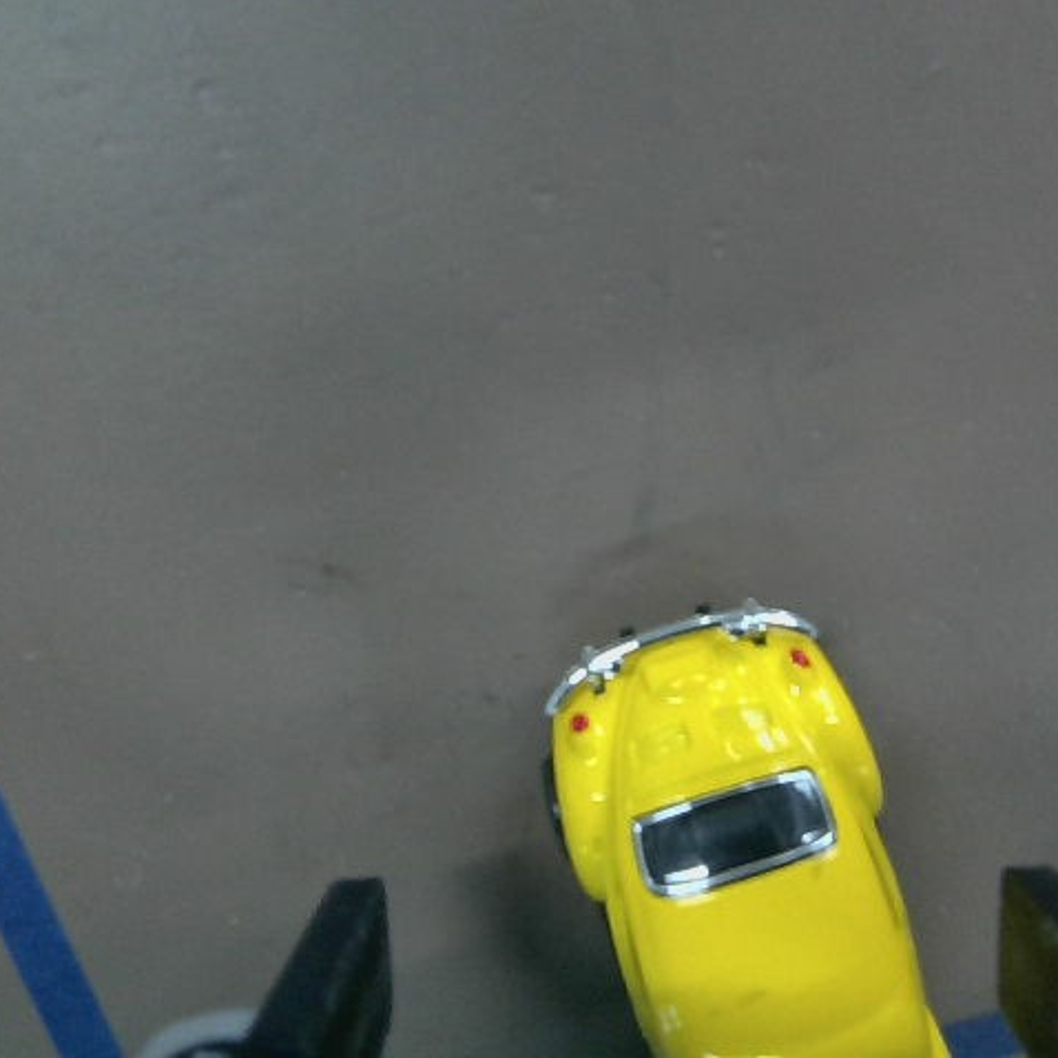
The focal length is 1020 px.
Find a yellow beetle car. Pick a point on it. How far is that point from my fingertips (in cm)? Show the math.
Where the fingertips would meet: pixel (689, 904), depth ~ 16.0 cm
Yellow beetle car: pixel (711, 780), depth ~ 13.6 cm
Ahead = object depth - fingertip depth = 13.6 - 16.0 = -2.4 cm
Right of the fingertips ~ 0.1 cm
Down from the fingertips ~ -2.6 cm
Straight-line distance = sqrt(ahead**2 + right**2 + down**2) = sqrt((-2.4)**2 + 0.1**2 + (-2.6)**2) = 3.5 cm
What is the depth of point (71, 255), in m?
0.146
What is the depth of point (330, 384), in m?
0.151
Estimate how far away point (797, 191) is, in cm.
14.9
